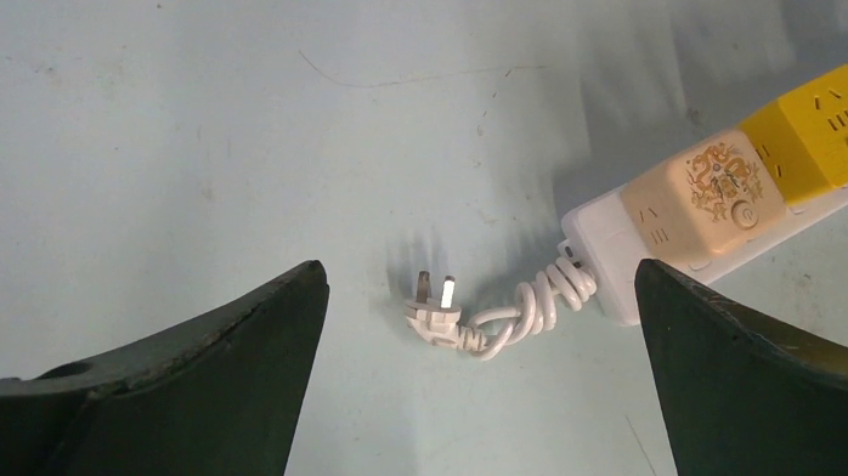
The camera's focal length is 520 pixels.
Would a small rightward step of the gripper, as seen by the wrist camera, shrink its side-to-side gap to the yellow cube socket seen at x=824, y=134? yes
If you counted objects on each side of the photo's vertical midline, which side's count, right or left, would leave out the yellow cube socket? left
